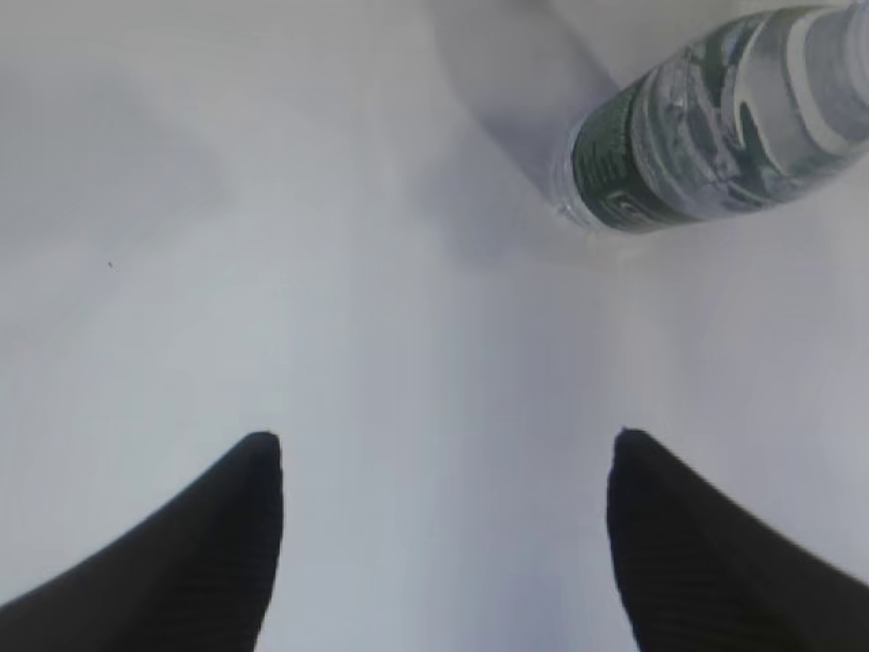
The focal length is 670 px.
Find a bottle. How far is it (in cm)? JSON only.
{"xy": [752, 116], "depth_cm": 17.9}
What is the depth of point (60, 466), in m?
0.27
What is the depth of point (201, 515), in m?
0.09
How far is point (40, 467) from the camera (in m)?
0.27
